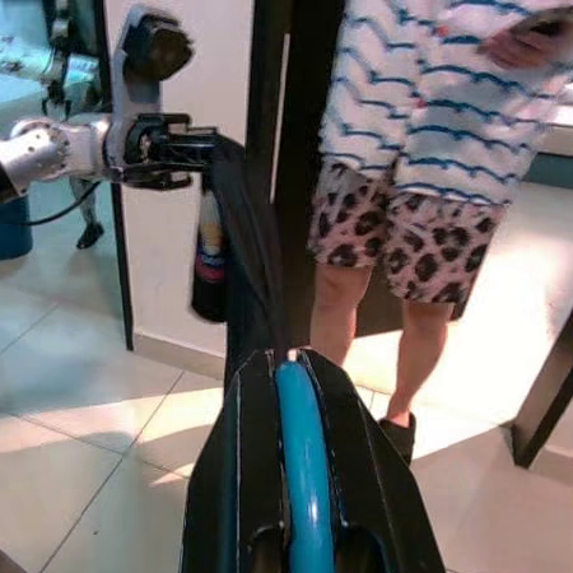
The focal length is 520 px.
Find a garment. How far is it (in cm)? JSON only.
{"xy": [420, 105], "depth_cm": 81.1}
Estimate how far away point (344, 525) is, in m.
0.066
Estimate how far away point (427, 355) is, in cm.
108.9
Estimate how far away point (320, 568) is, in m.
0.064
